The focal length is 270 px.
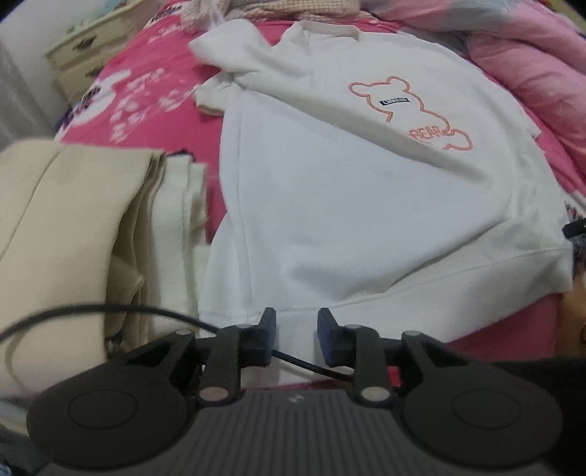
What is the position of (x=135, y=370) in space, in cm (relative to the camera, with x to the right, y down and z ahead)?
(-4.5, 3.4, 6.2)

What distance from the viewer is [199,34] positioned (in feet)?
1.496

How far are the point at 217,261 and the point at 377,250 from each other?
13.5 centimetres

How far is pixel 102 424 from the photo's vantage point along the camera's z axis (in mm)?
40

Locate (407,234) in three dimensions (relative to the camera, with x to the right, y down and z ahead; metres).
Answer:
(0.101, -0.014, 0.234)

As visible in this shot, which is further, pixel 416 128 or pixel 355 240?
pixel 416 128

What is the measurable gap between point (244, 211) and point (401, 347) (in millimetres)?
189

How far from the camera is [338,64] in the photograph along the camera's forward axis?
1.198 feet

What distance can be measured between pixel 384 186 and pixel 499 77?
1.622ft

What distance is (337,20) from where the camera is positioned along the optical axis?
1.534 ft

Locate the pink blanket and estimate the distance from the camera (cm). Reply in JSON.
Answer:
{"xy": [146, 98], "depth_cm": 34.1}

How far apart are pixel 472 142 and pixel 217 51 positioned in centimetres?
38.3

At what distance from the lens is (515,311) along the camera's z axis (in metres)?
0.211

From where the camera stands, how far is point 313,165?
0.875 feet

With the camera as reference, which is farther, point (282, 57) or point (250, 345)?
point (282, 57)

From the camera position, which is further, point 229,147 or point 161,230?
point 229,147

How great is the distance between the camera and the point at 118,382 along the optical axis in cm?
5.6

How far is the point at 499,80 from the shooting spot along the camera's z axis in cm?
38.5
